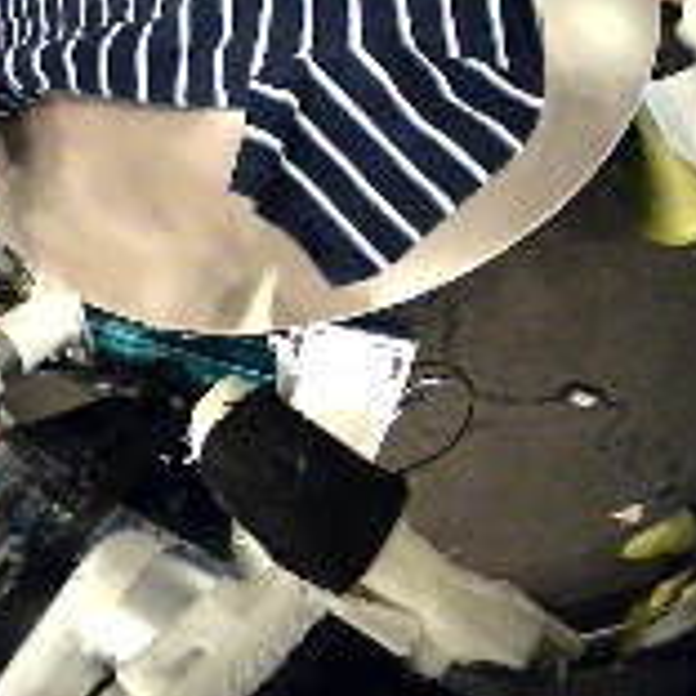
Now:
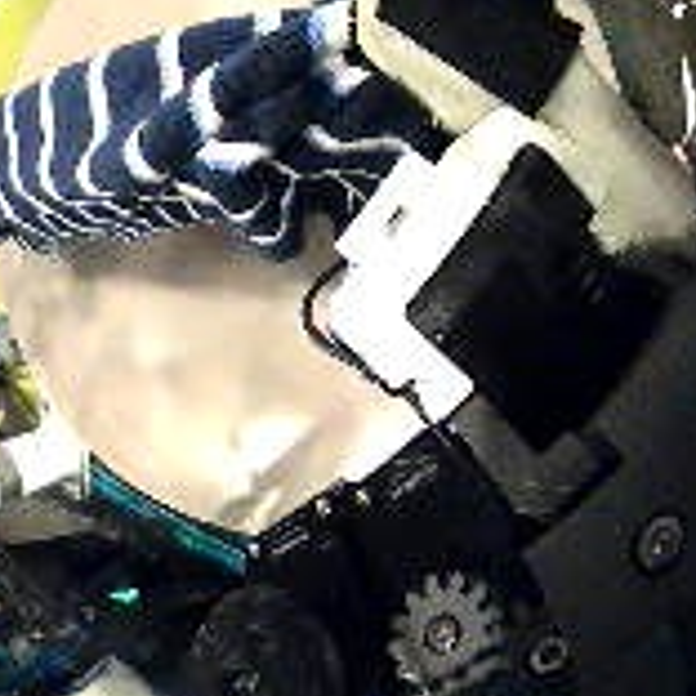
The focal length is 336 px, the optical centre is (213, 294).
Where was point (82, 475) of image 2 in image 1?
[83, 336]
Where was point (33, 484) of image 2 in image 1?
[33, 357]
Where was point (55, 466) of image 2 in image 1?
[54, 332]
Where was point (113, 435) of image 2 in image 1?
[89, 265]
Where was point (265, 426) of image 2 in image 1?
hidden
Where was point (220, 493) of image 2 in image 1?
[211, 290]
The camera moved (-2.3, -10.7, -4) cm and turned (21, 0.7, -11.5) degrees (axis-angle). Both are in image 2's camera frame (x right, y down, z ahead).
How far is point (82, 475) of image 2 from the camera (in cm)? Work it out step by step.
Match in image 1: (83, 336)
Lens distortion: too large to triangulate
Depth ≈ 53.2 cm
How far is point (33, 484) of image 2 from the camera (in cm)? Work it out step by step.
Match in image 1: (33, 357)
Lens distortion: too large to triangulate
Depth ≈ 45.6 cm
